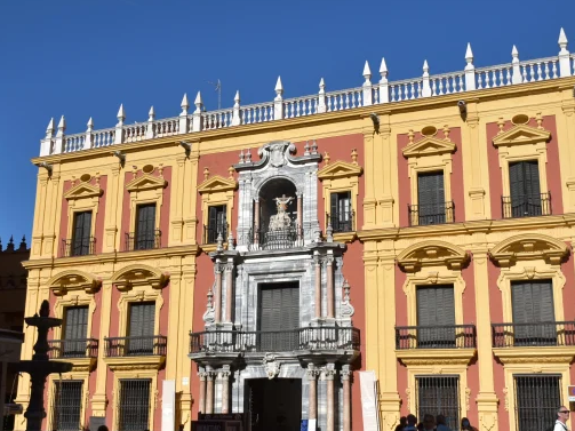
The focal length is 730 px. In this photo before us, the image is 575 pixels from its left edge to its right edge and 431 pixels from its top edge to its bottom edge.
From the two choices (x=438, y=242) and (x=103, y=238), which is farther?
(x=103, y=238)

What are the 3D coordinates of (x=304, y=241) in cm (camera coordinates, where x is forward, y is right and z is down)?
(2671, 63, 96)

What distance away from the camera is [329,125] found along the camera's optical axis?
27.6 metres

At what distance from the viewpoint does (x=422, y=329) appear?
24466 mm

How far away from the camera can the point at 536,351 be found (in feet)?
74.2

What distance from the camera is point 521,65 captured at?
1008 inches

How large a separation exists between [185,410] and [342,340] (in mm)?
6550

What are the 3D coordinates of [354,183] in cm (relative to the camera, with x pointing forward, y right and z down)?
(2676, 247, -117)

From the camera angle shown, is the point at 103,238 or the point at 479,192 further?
the point at 103,238

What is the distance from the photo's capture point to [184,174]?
2934 centimetres

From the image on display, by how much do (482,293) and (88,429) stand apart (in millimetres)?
15103

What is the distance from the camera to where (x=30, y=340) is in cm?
2995

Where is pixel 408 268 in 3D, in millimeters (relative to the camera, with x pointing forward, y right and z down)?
(25079, 4171, 1809)

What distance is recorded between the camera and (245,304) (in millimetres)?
26710

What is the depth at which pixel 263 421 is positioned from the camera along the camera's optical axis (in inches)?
1109

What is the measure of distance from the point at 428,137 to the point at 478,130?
1.75 m

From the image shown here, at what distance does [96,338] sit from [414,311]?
1249cm

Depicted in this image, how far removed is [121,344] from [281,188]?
28.3 feet

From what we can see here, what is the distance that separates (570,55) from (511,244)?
22.9ft

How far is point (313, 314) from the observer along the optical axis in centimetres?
2533
